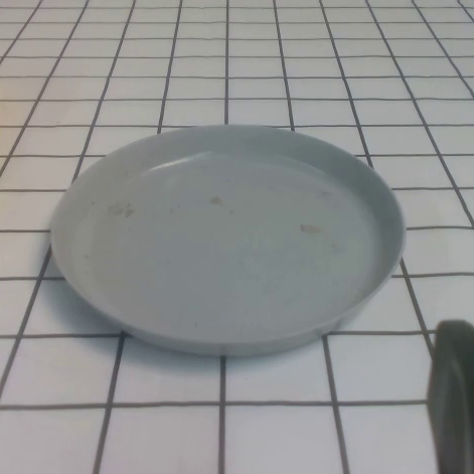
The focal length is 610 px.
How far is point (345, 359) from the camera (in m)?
0.292
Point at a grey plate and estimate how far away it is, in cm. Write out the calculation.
Pixel: (232, 241)
Endpoints: (51, 240), (403, 240)
Apparent size = 403 - 51 = 352 px
Actual size ≈ 18.9 cm
Depth = focal length * actual size / apparent size = 610 * 18.9 / 352 = 32.8 cm
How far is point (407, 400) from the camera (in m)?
0.275
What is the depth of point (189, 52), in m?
0.557
